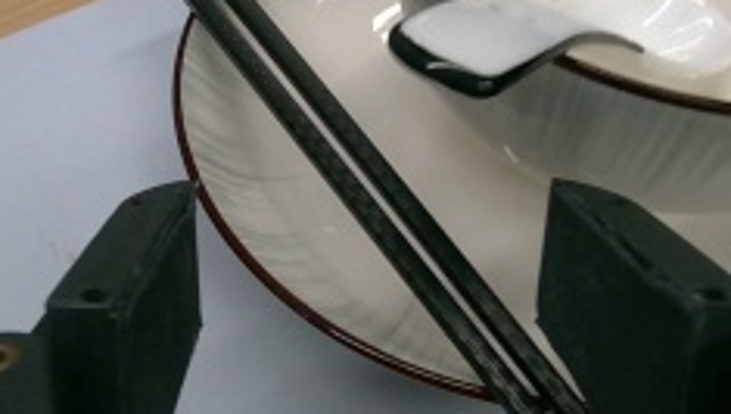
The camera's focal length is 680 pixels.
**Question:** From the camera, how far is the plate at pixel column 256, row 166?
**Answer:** approximately 0.169m

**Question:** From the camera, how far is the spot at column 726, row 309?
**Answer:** approximately 0.071m

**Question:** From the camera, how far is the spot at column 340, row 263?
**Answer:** approximately 0.157m

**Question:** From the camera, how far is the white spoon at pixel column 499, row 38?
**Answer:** approximately 0.090m

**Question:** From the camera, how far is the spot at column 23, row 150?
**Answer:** approximately 0.191m

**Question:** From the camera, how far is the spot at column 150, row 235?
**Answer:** approximately 0.084m

